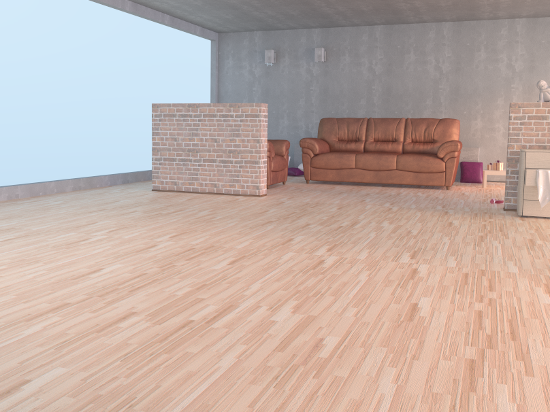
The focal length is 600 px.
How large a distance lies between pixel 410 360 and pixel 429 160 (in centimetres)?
630

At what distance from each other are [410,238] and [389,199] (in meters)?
2.49

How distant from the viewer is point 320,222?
5.03 m

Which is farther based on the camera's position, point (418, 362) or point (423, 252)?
point (423, 252)

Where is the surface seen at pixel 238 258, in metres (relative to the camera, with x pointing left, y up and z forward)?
(0.22, -0.31, 3.57)

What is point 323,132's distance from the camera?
921 cm

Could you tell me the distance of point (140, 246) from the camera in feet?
12.7

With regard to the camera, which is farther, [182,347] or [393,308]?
[393,308]

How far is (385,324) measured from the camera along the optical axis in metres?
2.41

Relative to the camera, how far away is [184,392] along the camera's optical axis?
1.75m

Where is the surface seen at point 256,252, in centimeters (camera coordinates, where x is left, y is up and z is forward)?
(11, -29, 376)

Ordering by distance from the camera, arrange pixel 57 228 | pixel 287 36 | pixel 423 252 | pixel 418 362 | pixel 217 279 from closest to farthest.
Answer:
pixel 418 362, pixel 217 279, pixel 423 252, pixel 57 228, pixel 287 36

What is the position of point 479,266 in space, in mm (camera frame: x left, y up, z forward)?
(-1163, -345, 3486)

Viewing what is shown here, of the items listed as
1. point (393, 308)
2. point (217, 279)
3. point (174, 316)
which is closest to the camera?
point (174, 316)

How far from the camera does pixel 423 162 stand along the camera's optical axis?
8054mm

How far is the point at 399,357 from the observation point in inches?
81.4

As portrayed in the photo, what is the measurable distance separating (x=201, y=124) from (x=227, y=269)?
396 centimetres

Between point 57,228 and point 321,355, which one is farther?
point 57,228

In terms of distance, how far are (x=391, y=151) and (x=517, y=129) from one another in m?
2.96

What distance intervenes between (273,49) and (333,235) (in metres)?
6.65

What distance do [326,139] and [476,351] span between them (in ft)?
23.6

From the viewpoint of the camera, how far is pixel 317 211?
18.8ft

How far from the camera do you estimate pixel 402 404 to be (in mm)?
1716
